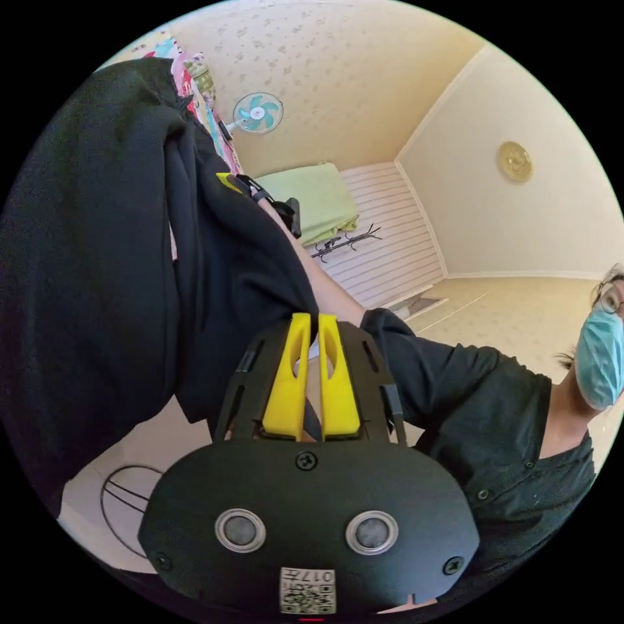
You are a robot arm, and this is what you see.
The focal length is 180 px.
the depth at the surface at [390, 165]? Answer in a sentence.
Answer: The estimated depth of the surface at [390, 165] from the camera is 234.6 centimetres.
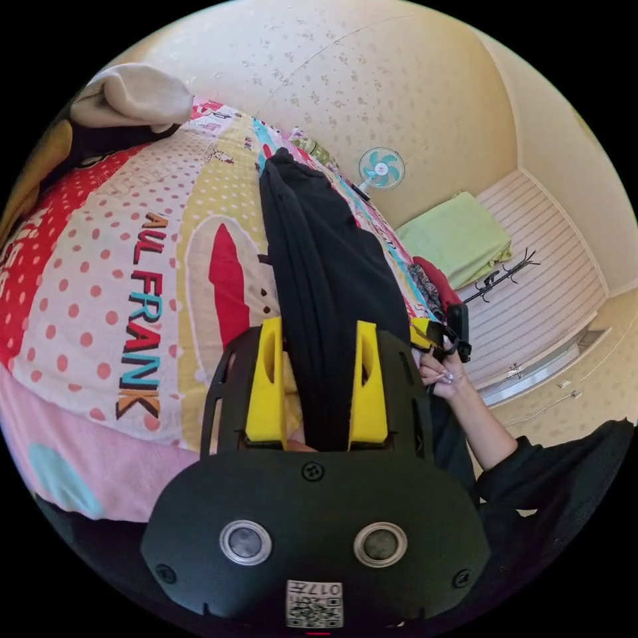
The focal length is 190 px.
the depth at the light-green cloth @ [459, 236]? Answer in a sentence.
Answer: The estimated depth of the light-green cloth @ [459, 236] from the camera is 178.5 centimetres.
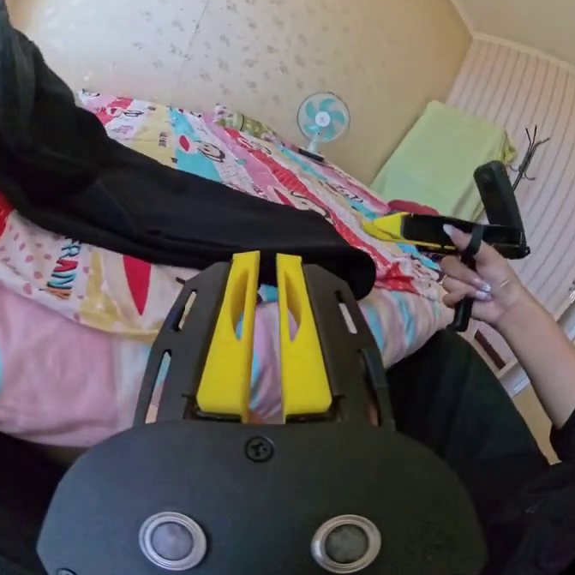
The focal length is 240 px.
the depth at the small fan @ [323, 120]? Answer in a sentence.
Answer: The estimated depth of the small fan @ [323, 120] from the camera is 149.8 centimetres.
